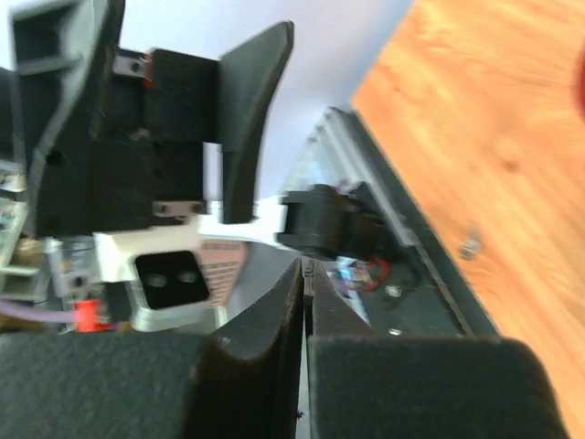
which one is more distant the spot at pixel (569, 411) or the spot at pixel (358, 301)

The spot at pixel (358, 301), it's more distant.

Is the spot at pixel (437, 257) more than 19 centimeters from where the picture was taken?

yes

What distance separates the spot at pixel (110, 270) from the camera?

About 23.0 centimeters from the camera.

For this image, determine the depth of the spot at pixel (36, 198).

It's 17.7 centimeters away.

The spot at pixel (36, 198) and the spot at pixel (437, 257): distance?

About 41.8 centimeters, straight-line.

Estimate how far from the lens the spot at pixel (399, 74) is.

58.8 centimeters.

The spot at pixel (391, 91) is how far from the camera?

Somewhere near 59.8 centimeters.

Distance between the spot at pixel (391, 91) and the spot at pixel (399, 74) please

Around 2.7 centimeters.

